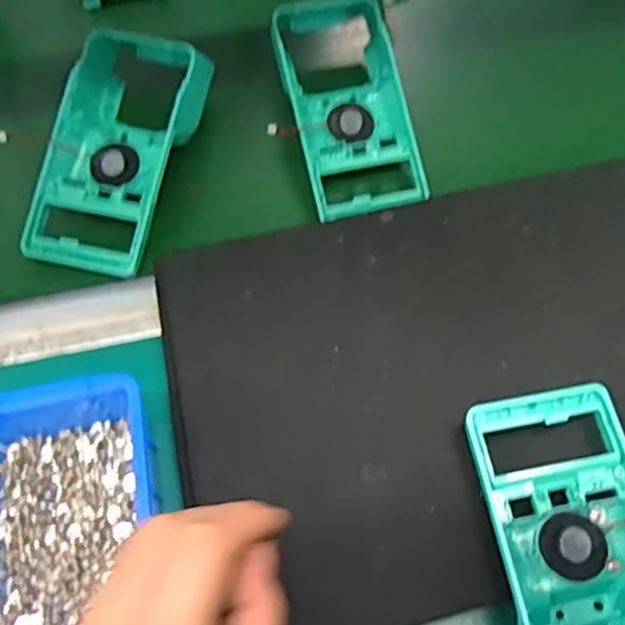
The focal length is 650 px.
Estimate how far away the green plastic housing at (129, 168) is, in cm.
45.9
